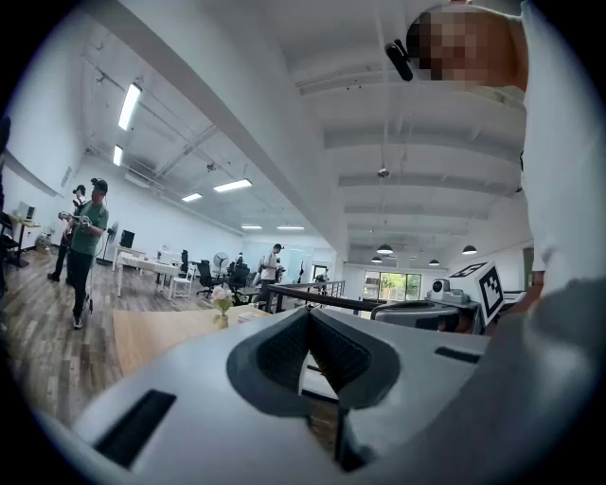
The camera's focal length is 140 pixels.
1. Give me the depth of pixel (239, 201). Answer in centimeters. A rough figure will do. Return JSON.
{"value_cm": 554}
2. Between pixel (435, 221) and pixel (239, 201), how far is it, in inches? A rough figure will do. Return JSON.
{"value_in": 310}
